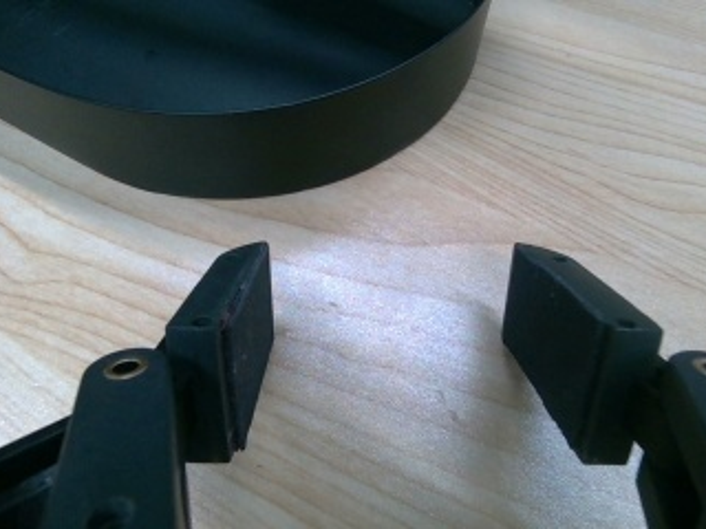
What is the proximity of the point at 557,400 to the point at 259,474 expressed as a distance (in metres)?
0.06

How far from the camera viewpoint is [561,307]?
7.6cm

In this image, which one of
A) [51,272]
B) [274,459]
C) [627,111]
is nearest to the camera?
[274,459]

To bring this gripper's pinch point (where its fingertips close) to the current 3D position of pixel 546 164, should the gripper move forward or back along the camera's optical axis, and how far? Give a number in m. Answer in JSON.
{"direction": "forward", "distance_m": 0.021}

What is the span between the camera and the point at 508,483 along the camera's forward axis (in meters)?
0.09

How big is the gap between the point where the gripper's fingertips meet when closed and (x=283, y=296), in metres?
0.02

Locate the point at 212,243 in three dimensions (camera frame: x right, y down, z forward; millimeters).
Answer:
(-35, -5, 120)

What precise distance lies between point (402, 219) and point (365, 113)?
2.8 cm

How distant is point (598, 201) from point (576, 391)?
2.84 inches

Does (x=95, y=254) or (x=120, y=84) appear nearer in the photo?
(x=95, y=254)

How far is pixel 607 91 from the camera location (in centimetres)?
14.8

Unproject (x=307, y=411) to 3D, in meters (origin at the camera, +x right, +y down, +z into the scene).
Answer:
(-0.009, 0.030, 0.100)

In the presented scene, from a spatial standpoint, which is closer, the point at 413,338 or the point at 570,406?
the point at 570,406

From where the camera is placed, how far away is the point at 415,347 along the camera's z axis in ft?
0.35

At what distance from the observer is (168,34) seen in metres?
0.16

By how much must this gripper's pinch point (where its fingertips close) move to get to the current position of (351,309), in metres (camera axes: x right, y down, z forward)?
(-0.008, 0.004, -0.001)

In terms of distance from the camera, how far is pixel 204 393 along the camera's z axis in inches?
2.59

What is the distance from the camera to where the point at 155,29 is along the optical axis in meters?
0.16

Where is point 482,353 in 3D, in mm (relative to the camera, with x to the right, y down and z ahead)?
(29, 20, 106)

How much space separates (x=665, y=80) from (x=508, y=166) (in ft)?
0.22

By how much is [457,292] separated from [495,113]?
0.06 meters

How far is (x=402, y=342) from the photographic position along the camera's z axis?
0.352 feet

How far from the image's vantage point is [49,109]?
11.1cm

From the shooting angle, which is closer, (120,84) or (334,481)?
(334,481)

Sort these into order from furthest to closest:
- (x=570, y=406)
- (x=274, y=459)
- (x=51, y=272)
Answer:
1. (x=51, y=272)
2. (x=274, y=459)
3. (x=570, y=406)

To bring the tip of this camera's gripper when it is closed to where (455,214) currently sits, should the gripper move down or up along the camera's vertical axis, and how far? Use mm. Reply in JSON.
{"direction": "up", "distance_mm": 19}

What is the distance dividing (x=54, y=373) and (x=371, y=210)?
0.08 meters
